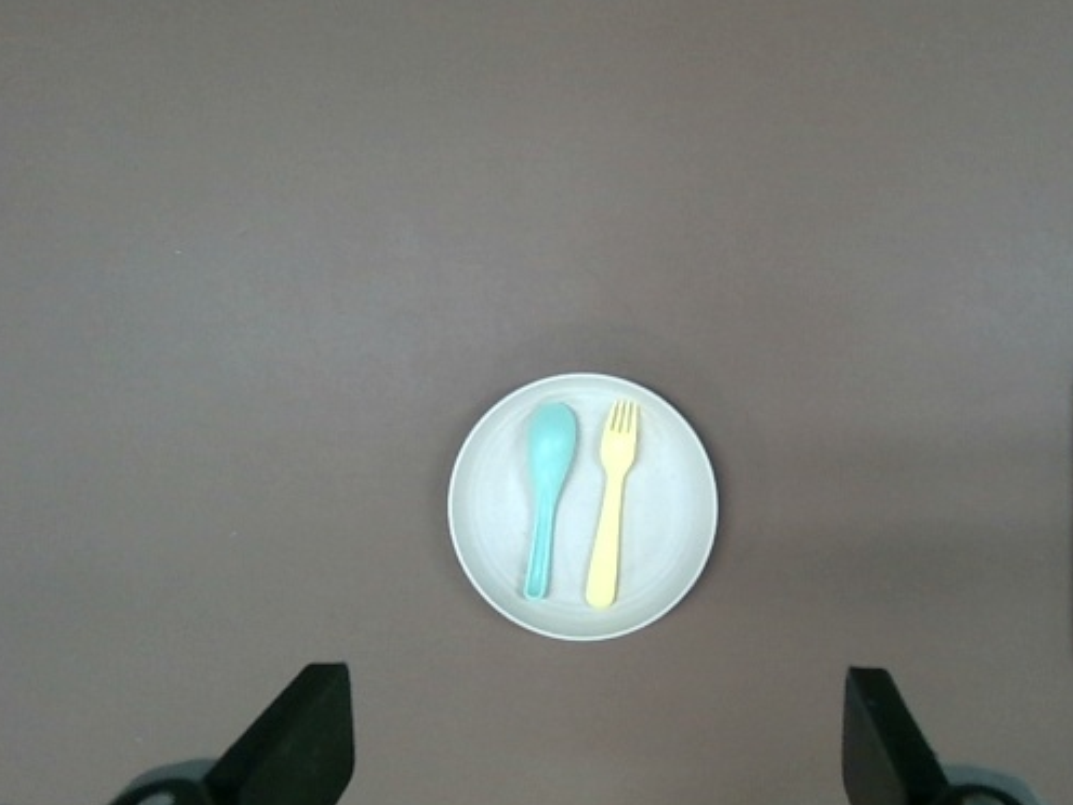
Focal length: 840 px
Any idea how wide the plate is? 20.3 centimeters
How far into the scene is the plate, counting from the camera? 64.1 centimeters
